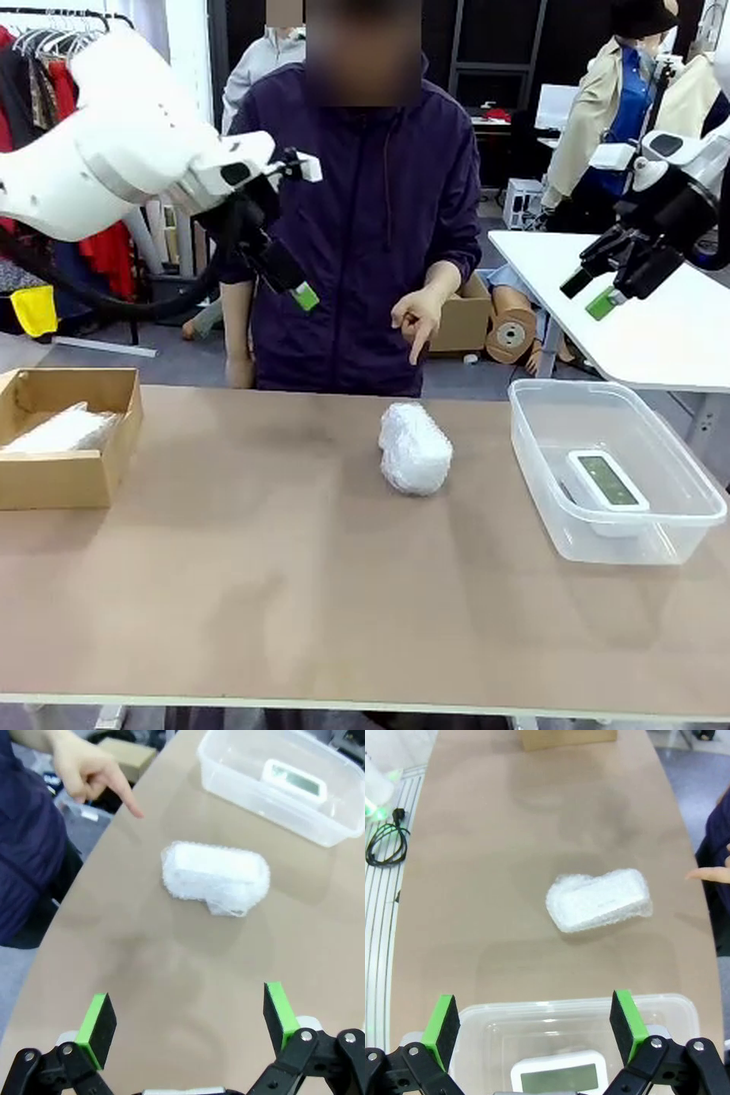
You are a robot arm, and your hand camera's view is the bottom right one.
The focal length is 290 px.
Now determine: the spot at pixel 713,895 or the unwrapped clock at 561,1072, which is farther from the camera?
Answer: spot at pixel 713,895
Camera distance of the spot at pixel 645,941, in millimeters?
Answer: 471
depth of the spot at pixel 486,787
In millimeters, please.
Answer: 613
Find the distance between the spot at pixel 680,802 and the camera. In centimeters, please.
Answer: 165.0
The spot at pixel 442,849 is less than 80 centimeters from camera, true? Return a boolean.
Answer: true
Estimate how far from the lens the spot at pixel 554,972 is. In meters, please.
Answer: 0.466
